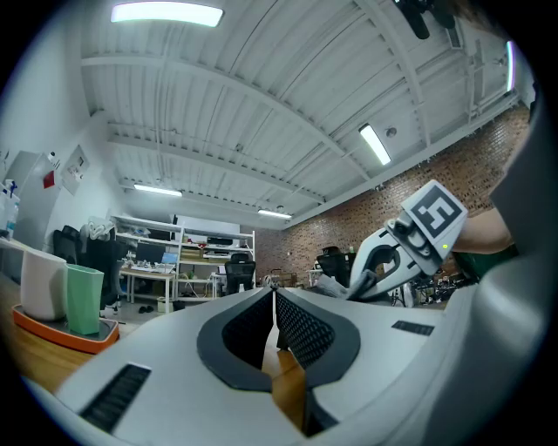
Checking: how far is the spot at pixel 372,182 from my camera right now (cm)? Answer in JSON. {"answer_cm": 303.2}
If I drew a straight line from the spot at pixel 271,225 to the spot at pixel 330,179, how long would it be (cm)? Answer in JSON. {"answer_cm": 305.1}
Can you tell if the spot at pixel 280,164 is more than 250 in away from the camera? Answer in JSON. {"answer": false}
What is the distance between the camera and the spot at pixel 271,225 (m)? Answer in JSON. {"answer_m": 5.554}
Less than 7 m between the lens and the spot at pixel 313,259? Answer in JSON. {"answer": true}
